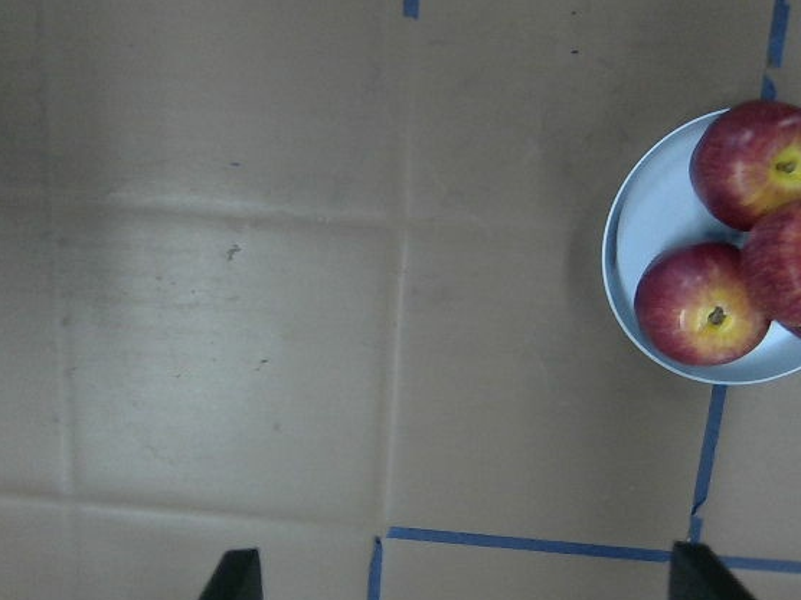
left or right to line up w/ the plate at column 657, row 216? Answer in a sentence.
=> It's right for the plate at column 657, row 216.
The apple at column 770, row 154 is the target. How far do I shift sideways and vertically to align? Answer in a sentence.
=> 187mm to the right and 131mm up should do it.
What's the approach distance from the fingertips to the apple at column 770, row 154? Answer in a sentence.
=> I'd say 223mm.
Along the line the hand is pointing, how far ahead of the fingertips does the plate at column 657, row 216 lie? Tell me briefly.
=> 296mm.
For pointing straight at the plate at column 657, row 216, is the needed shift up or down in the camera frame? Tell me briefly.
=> Needs to go up.
